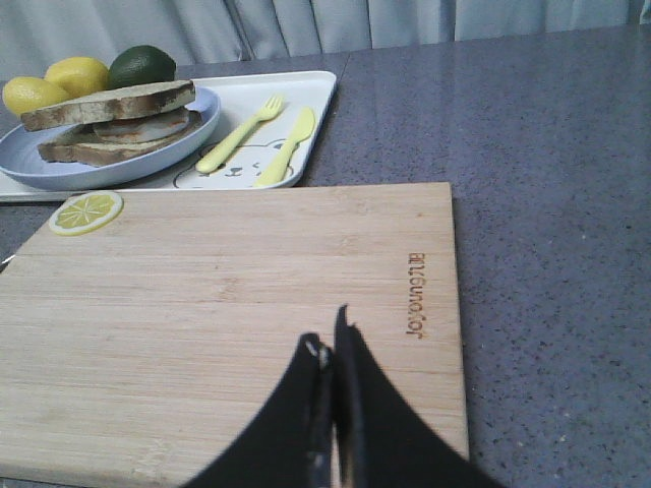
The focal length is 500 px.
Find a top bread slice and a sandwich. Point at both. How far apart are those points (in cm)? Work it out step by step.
Top bread slice: pixel (140, 101), depth ≈ 44.7 cm
Sandwich: pixel (120, 124), depth ≈ 47.2 cm
Offset in the image plane ≈ 3.2 cm
Depth offset = 47.2 - 44.7 = 2.5 cm
Distance = √(offset in the image plane² + depth offset²) = √(3.2² + 2.5²) = 4.1 cm
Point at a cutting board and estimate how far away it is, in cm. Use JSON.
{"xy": [153, 327], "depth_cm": 30.0}
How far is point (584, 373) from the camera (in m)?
0.255
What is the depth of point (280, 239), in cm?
35.1
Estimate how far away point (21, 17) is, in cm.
75.4
